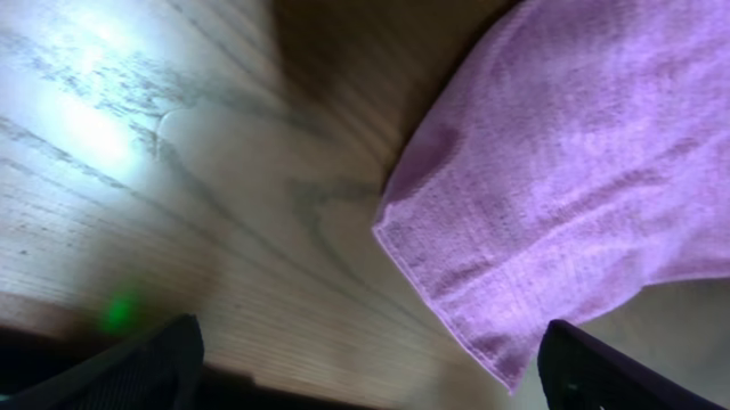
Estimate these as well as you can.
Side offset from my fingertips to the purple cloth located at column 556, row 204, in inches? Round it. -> 5 inches to the right.
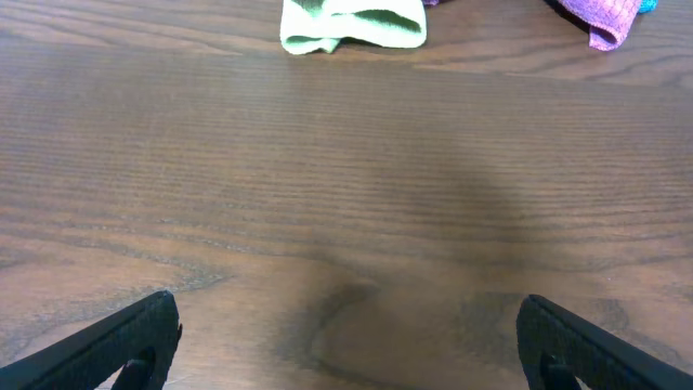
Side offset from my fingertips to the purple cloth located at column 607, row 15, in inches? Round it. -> 9 inches to the right.
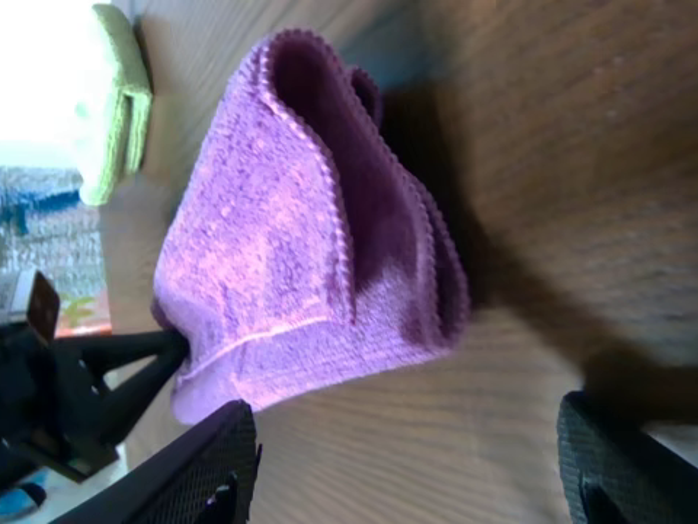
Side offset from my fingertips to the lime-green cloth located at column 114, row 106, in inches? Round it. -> 9 inches to the left.
